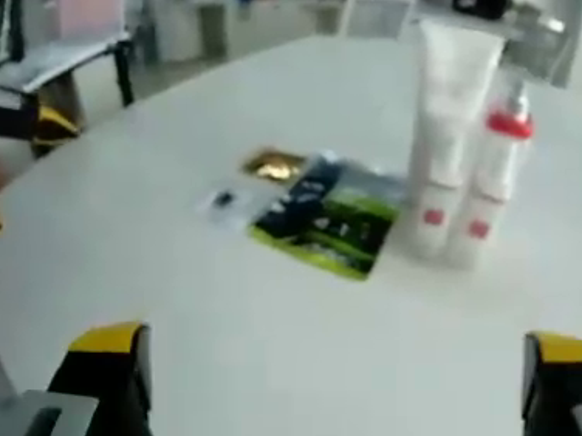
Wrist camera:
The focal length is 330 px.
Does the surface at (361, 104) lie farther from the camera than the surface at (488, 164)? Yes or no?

Yes.

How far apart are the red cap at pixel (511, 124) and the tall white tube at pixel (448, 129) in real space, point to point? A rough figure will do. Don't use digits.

Fifty-one millimetres.

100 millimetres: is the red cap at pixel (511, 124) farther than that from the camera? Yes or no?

Yes.

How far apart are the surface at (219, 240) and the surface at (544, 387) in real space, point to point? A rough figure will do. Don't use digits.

Two hundred seventy-six millimetres.

